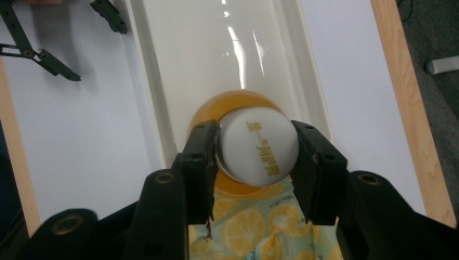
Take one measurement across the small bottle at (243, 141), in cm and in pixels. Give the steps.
Actual size ~ 3.2 cm
Endpoints: (217, 152), (291, 123)
Size in the image = sqrt((291 - 217)**2 + (152 - 123)**2) = 79 px
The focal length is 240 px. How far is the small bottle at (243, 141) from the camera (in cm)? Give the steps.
Distance = focal length * actual size / size in the image = 240 * 3.2 / 79 = 9.7 cm
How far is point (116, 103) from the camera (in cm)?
28.1
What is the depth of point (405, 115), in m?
0.384
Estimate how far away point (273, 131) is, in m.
0.093
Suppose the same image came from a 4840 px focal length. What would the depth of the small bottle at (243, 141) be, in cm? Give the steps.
Distance = focal length * actual size / size in the image = 4840 * 3.2 / 79 = 196.1 cm
